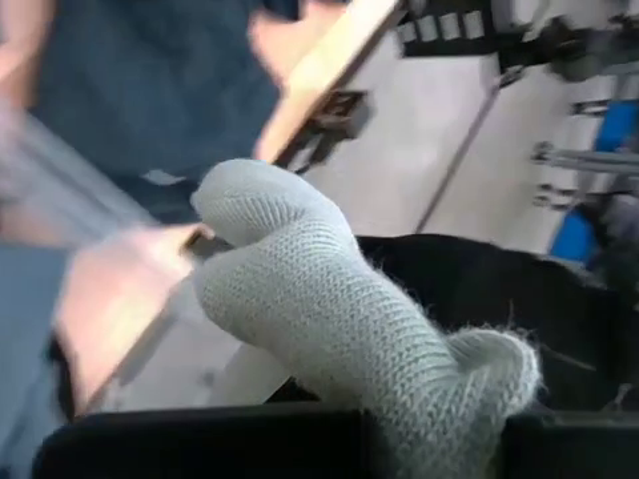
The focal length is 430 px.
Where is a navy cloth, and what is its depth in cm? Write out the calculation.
Pixel: (157, 93)
Opposite edges: (32, 111), (272, 111)
Apparent size = 272 - 32 = 240 px
Real size ≈ 15.7 cm
Distance from the camera = focal length × real size / apparent size = 430 × 15.7 / 240 = 28.1 cm
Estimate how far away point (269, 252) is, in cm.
8.2
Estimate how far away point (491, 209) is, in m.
3.617
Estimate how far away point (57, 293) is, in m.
0.264
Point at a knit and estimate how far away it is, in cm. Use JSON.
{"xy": [293, 292], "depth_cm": 7.6}
